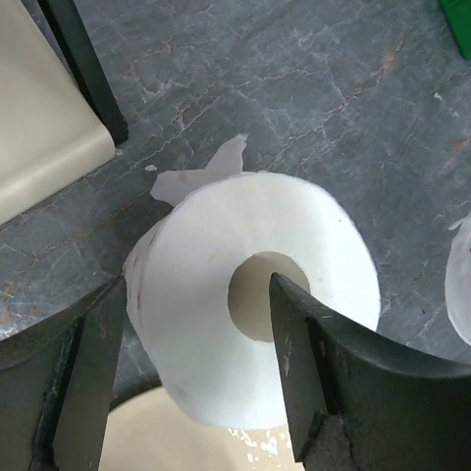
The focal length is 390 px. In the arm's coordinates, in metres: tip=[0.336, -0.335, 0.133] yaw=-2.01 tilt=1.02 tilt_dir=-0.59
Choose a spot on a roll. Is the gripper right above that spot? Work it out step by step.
Roll: pixel (197, 274)
Where the gripper would land: (195, 285)
Error right in the picture ≈ 0.000 m
Error up in the picture ≈ 0.004 m
Picture right, in the arm's axes = (cos(yaw), sin(yaw)) = (cos(-2.01), sin(-2.01)) = (-0.425, -0.905)
Picture up, in the arm's axes = (-sin(yaw), cos(yaw)) = (0.905, -0.425)
Move = error right * picture right + error up * picture up = 0.000 * (-0.425, -0.905) + 0.004 * (0.905, -0.425) = (0.004, -0.002) m
Target = tip + move = (0.336, -0.335) + (0.004, -0.002) = (0.340, -0.337) m
Distance to move = sqrt(0.004^2 + (-0.002)^2) = 0.004 m
Lined up (within 0.02 m)? 0.004 < 0.02, so yes
